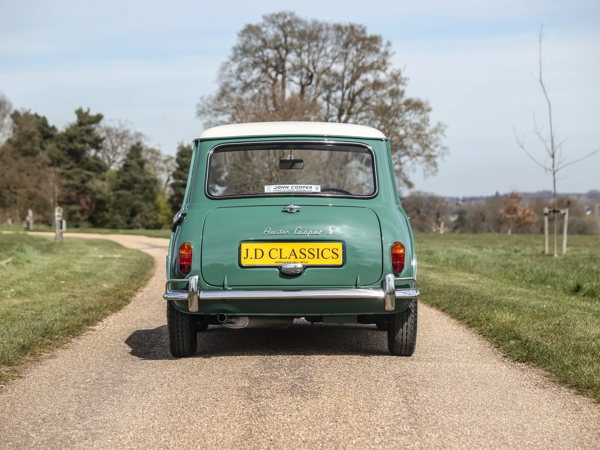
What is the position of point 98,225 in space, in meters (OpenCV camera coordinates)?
(-19.35, 0.00, 61.74)

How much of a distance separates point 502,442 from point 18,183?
174ft

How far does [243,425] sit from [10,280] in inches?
327

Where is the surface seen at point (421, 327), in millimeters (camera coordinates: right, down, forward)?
(1315, 1104, 6966)

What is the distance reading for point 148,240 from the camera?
27896 mm

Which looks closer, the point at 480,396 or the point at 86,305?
the point at 480,396

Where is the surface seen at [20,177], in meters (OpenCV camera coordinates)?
(-22.10, -3.79, 50.91)

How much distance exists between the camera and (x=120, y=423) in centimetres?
363

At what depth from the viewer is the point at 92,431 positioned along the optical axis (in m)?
3.50

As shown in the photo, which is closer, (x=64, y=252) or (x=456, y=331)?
(x=456, y=331)

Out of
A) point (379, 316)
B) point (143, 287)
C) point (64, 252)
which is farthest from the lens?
point (64, 252)

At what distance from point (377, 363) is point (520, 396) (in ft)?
4.00

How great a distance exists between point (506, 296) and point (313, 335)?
3786 millimetres

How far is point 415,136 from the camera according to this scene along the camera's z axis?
1482 inches

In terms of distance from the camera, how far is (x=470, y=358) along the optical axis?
213 inches

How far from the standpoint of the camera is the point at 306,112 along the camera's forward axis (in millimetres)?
31251

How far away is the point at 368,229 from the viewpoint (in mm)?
5041

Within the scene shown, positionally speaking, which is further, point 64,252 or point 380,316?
point 64,252

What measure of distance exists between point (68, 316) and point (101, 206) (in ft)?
185

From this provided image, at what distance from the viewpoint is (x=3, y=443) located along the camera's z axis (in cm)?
331

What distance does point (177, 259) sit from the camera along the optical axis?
4.99 m

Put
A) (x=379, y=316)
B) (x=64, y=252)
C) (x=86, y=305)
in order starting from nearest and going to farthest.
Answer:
(x=379, y=316) → (x=86, y=305) → (x=64, y=252)

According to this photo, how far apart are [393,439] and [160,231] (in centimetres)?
3387
